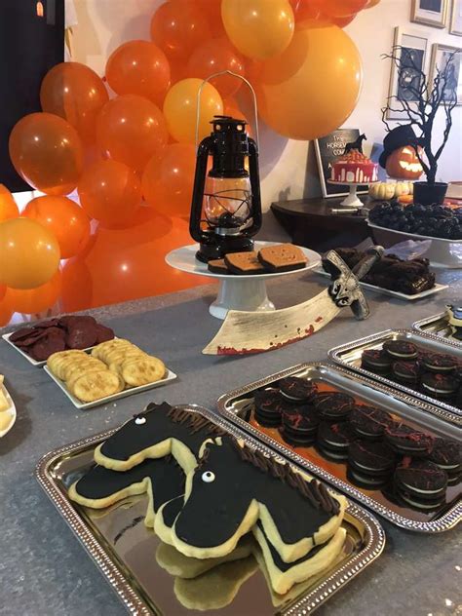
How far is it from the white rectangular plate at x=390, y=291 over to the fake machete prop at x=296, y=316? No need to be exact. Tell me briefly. Close to 28cm.
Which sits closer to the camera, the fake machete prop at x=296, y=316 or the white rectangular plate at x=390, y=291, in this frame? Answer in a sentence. I'd say the fake machete prop.
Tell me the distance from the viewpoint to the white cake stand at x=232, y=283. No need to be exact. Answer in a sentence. I'd estimate 141cm.
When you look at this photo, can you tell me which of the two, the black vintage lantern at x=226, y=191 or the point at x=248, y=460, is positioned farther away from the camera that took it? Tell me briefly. Probably the black vintage lantern at x=226, y=191.
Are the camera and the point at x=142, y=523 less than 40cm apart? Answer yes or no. No
